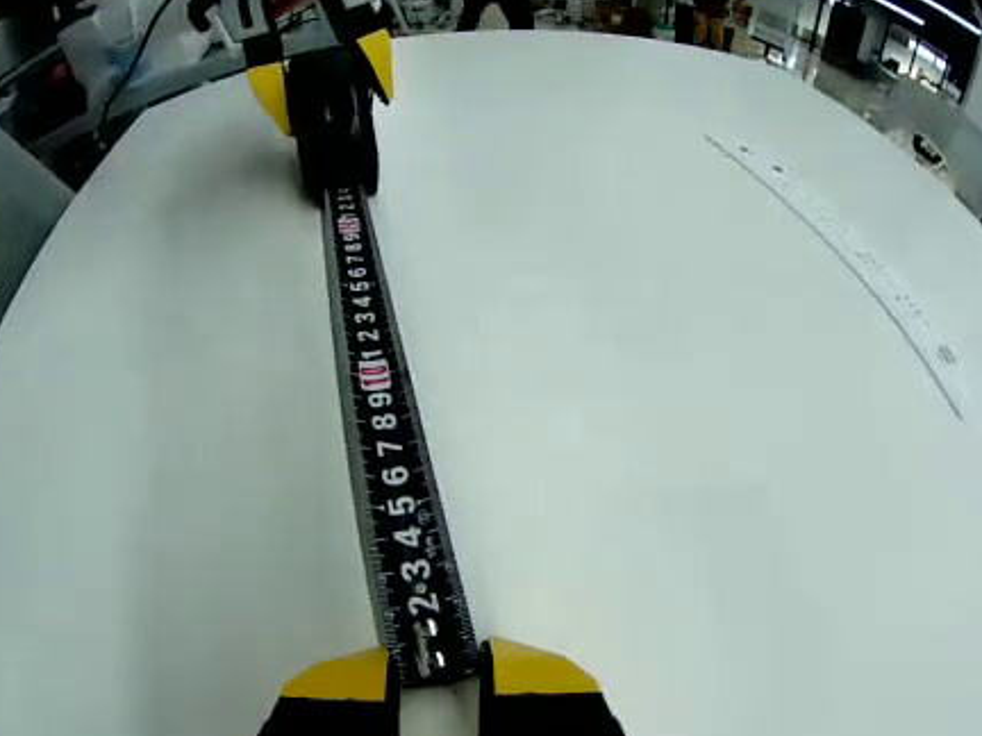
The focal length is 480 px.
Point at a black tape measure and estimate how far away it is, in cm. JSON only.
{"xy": [421, 609], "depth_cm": 11.9}
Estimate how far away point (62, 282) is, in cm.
24.3
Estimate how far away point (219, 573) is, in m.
0.140
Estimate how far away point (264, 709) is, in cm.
11.7
